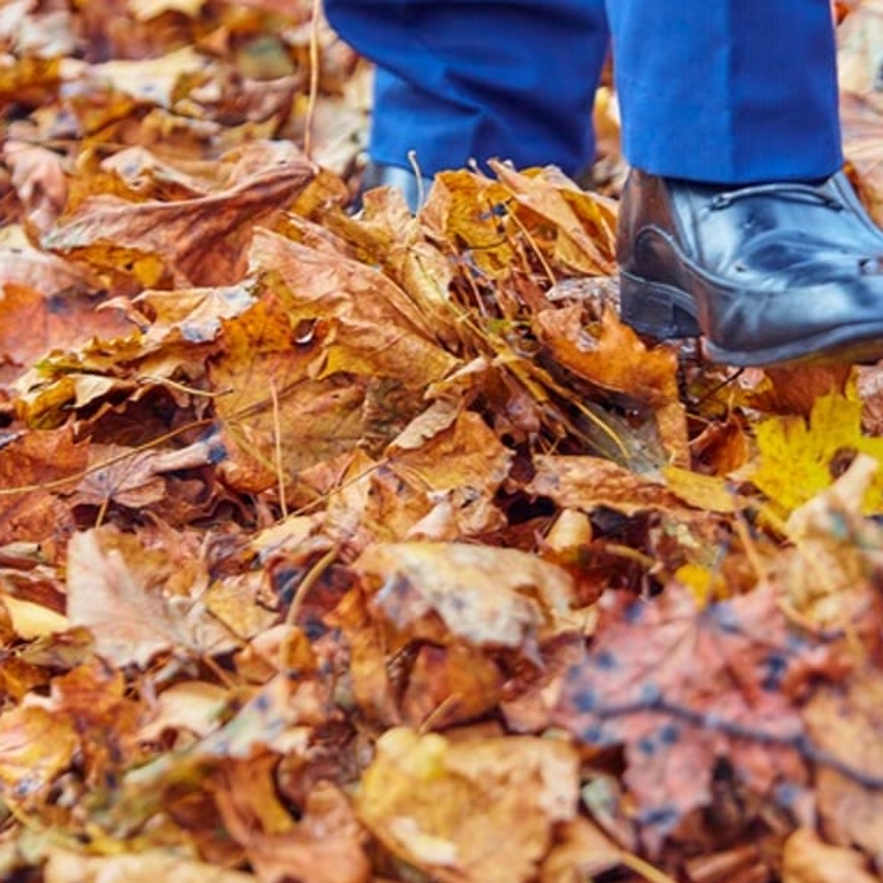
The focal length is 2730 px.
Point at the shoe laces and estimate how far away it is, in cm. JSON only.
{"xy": [777, 194], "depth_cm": 201.0}
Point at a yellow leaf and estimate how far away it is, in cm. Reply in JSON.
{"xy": [817, 453], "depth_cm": 191.5}
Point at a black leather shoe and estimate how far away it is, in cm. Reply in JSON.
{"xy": [767, 274], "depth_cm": 193.8}
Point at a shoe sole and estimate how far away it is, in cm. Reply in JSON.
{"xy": [815, 348], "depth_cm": 187.9}
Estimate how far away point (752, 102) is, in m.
1.992
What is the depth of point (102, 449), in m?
2.162
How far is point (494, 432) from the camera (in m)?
2.049
